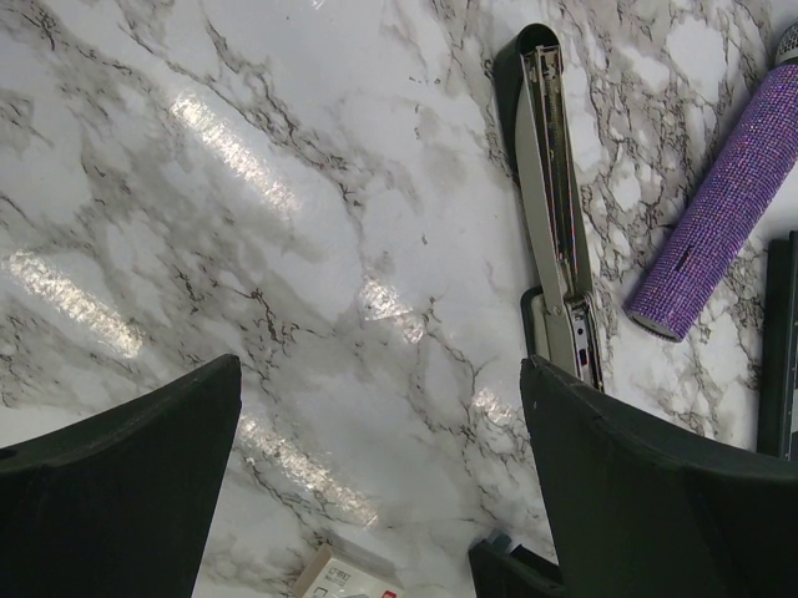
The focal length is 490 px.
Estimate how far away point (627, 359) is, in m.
0.327
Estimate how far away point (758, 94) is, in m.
0.308
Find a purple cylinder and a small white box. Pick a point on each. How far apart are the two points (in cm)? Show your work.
Purple cylinder: at (757, 158), depth: about 29.3 cm
Small white box: at (331, 576), depth: about 25.7 cm
Gap in the image plane: about 34.4 cm
Depth gap = 29.3 - 25.7 = 3.6 cm
Distance = sqrt(gap in the image plane^2 + depth gap^2) = sqrt(34.4^2 + 3.6^2) = 34.6 cm
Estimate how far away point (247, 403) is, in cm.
24.1
